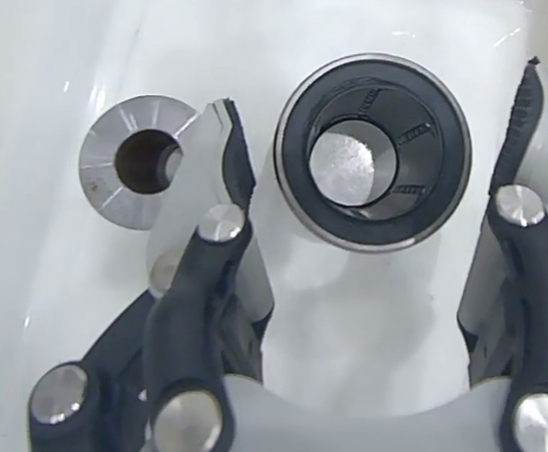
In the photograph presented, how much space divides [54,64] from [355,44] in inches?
4.42

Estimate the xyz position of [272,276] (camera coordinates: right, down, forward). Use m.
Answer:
(-0.001, 0.018, 0.199)

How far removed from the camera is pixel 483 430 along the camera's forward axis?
0.202 feet

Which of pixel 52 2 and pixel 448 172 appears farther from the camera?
pixel 52 2

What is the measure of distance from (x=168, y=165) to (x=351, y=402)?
0.114 meters

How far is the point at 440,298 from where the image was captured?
194 mm

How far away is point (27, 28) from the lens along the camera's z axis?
6.48 inches

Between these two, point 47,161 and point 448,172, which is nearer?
point 448,172

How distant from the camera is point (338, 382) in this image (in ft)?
0.655

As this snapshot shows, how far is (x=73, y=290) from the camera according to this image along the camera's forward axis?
0.671 feet

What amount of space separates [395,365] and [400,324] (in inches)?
0.60

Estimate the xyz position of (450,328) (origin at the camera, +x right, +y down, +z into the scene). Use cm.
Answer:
(6.8, 4.1, 19.5)

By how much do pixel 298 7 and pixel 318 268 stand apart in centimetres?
10.6

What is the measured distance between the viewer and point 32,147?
0.625ft

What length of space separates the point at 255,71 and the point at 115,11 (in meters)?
0.060

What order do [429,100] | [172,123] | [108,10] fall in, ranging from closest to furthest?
[429,100]
[172,123]
[108,10]

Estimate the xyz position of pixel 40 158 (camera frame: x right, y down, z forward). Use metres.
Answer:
(-0.084, -0.026, 0.194)

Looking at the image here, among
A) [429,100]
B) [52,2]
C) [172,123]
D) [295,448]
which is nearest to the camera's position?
[295,448]

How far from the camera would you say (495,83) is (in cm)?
18.4

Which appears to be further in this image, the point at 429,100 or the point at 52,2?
the point at 52,2

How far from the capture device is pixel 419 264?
193mm

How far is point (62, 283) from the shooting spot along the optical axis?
20.5cm

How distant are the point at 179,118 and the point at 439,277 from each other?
0.116 m
